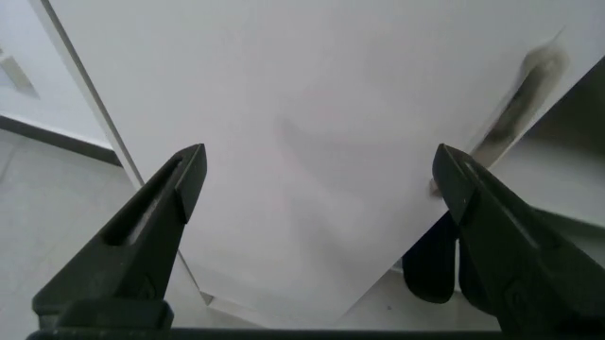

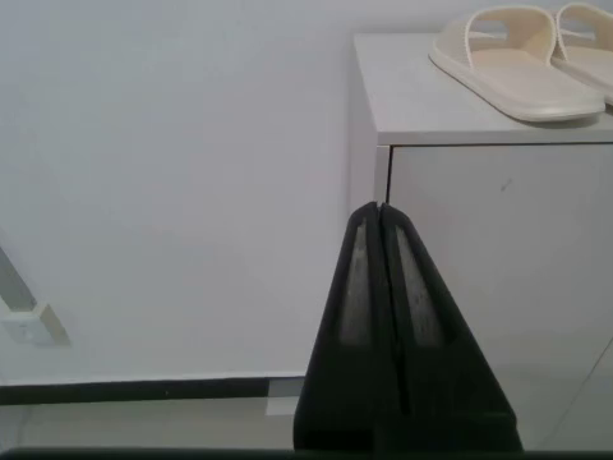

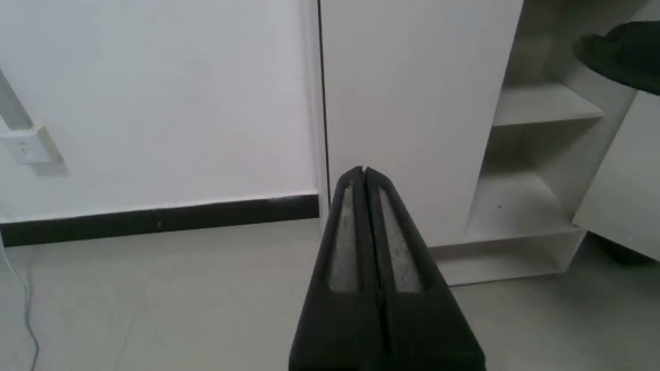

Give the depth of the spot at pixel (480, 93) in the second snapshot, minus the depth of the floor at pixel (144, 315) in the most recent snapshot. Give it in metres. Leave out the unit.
-0.349
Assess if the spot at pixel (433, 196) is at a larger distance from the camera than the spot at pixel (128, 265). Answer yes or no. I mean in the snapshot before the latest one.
No.
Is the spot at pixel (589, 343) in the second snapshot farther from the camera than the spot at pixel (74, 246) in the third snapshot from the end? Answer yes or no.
No.
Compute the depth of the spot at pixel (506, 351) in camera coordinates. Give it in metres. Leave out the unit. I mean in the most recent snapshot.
0.548
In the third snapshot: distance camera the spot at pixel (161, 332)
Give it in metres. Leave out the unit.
0.573
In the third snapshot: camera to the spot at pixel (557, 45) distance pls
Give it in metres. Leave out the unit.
0.574
